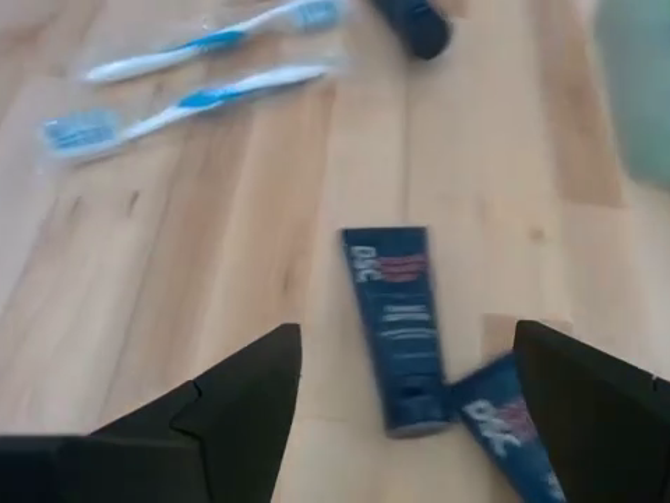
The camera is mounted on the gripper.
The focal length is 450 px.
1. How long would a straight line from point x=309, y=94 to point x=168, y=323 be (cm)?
It comes to 15.7 centimeters.
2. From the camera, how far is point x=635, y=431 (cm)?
Close to 6.2 centimeters.
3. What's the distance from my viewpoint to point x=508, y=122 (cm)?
Somewhere near 27.8 centimeters.
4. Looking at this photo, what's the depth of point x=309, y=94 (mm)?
About 279 millimeters from the camera.
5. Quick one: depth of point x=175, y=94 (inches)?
Estimated at 10.8 inches.
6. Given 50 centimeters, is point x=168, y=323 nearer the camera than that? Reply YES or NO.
YES.
